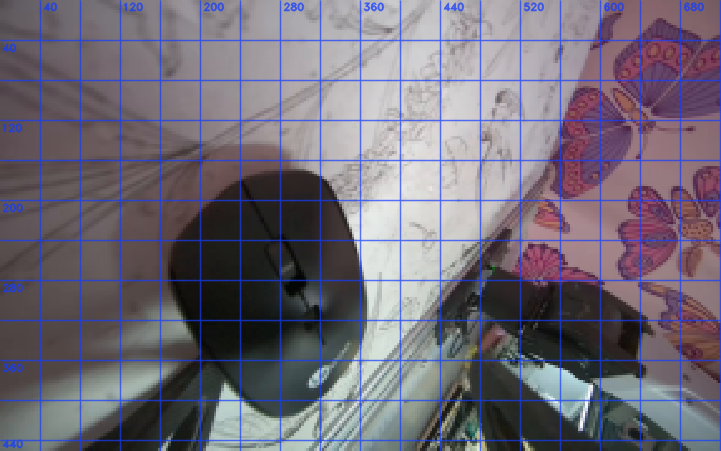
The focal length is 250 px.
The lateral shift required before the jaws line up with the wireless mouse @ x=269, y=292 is 22 mm to the left.
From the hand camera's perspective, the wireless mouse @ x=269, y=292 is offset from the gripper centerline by 40 mm up.
